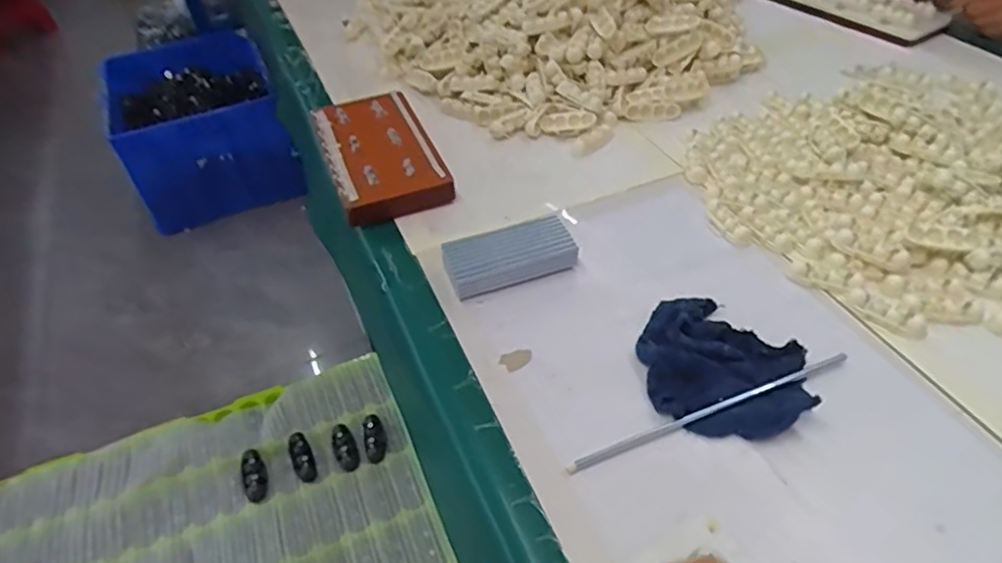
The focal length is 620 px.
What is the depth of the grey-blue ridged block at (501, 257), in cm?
57.9
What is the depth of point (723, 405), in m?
0.460
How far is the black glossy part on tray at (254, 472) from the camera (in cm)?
71.8
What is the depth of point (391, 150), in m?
0.696
